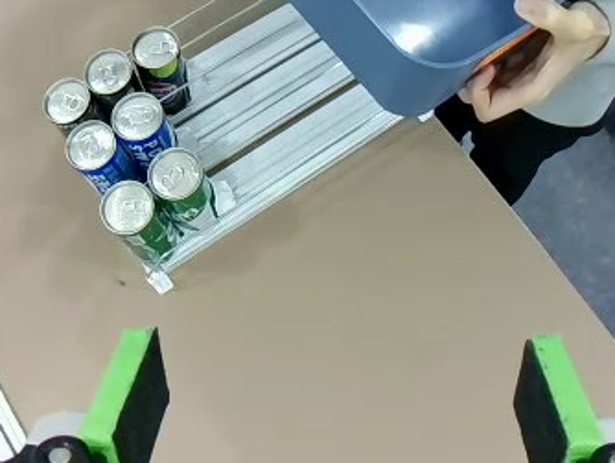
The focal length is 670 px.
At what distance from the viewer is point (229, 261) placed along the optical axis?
728 millimetres

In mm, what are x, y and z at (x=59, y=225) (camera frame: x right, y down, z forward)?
(-290, -2, 741)

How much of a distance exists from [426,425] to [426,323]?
11.0cm

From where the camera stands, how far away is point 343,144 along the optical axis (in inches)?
29.75

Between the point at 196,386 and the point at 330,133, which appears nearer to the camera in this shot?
the point at 196,386

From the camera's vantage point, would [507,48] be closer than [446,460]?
Yes

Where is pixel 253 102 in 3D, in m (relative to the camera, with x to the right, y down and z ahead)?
(-0.065, -0.152, 0.771)

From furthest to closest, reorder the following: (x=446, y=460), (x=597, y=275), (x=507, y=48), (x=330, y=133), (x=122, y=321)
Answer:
(x=597, y=275) → (x=330, y=133) → (x=122, y=321) → (x=446, y=460) → (x=507, y=48)

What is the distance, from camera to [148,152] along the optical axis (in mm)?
635

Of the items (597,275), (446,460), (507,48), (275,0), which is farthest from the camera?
(597,275)

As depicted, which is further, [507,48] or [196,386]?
[196,386]

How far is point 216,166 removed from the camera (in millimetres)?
754

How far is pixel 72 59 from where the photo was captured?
79.8 centimetres

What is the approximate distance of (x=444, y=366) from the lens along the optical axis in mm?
694

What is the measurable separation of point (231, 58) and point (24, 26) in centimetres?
30.0

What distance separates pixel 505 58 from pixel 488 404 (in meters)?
0.375

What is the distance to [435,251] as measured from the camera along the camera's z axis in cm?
72.7

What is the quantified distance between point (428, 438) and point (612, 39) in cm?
43.8

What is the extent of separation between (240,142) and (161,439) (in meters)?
0.346

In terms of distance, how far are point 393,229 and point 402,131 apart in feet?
0.392

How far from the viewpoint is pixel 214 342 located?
2.312 ft

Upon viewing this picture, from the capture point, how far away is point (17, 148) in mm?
767

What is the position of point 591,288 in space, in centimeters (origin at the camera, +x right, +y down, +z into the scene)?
(74.4, 16.2, 163.1)
